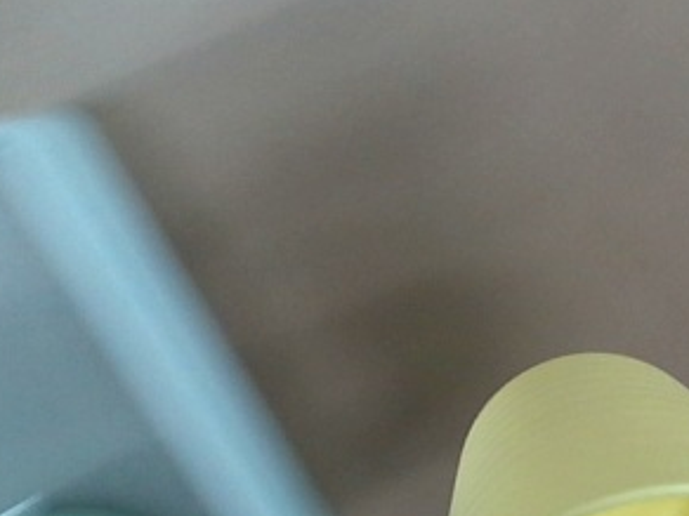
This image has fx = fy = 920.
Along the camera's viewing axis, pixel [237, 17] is 13.4 inches out.
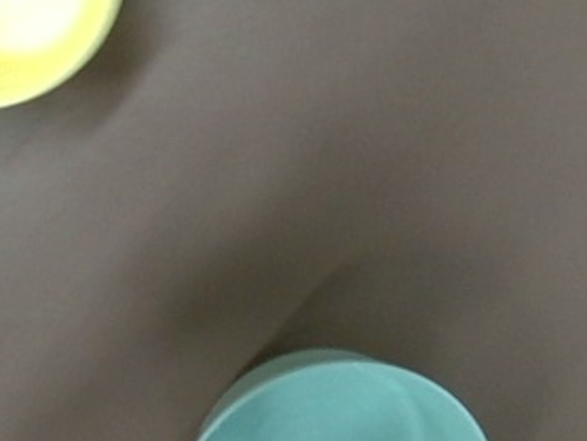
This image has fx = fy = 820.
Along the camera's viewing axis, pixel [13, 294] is 11.8 inches out.
